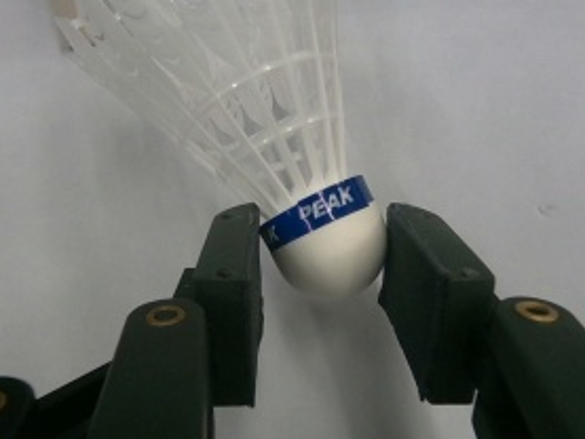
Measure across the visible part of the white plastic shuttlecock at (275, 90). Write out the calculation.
True size: about 4.0 cm
Endpoints: (203, 161), (334, 33)
Apparent size = sqrt((334 - 203)^2 + (161 - 33)^2) = 183 px
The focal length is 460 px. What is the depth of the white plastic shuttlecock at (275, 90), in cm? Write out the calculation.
Distance = focal length * true size / apparent size = 460 * 4.0 / 183 = 10.1 cm
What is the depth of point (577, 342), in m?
0.066
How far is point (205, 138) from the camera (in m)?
0.099
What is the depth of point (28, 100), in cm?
14.5
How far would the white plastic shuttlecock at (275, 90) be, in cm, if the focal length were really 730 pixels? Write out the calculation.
Distance = focal length * true size / apparent size = 730 * 4.0 / 183 = 16.0 cm
